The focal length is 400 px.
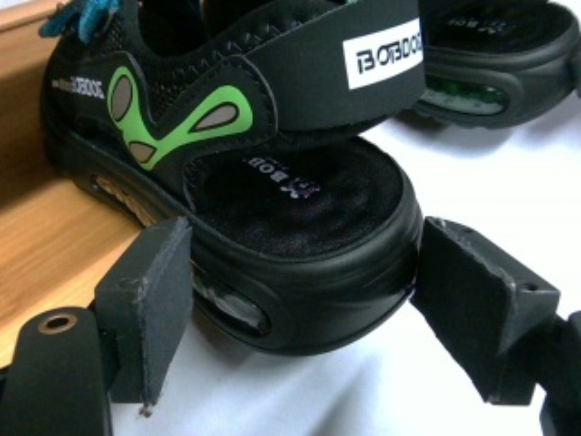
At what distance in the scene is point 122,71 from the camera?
0.301ft

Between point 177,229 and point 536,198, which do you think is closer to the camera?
point 177,229

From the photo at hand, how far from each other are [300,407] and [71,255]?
0.309 feet

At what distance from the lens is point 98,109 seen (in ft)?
0.342

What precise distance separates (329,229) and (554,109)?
0.689 ft

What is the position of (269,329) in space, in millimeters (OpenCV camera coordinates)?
(-5, 25, 88)

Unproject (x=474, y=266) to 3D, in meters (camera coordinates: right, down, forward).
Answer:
(0.034, 0.009, 0.076)

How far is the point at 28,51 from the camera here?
0.220 meters

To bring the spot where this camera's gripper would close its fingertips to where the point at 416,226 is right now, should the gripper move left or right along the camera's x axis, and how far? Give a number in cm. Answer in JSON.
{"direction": "right", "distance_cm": 2.6}

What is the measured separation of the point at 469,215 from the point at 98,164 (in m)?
0.147

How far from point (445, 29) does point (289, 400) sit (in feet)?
0.558

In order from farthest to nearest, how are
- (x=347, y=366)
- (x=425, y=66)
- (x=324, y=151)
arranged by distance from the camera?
(x=425, y=66), (x=347, y=366), (x=324, y=151)

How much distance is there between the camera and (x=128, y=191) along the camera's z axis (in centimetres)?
11.2

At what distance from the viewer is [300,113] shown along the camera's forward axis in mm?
69

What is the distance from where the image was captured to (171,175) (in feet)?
0.300

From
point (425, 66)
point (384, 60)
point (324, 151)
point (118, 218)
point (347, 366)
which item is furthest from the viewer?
point (425, 66)

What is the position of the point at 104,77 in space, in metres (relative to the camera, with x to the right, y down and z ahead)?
(-0.047, -0.036, 0.097)

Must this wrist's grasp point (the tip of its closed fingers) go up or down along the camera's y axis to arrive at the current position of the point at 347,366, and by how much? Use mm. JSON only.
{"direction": "down", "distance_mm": 40}

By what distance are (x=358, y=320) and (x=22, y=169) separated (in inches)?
6.10

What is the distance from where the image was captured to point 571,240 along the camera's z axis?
0.552 ft

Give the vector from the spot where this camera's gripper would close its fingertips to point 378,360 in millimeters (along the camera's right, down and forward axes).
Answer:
(25, 39, 15)

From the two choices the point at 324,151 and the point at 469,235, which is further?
the point at 324,151

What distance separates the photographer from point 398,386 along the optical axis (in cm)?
12.5

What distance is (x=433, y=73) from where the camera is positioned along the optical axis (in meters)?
0.175

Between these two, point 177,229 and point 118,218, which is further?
point 118,218

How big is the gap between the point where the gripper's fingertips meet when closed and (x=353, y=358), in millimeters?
44

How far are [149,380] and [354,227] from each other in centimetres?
5.1
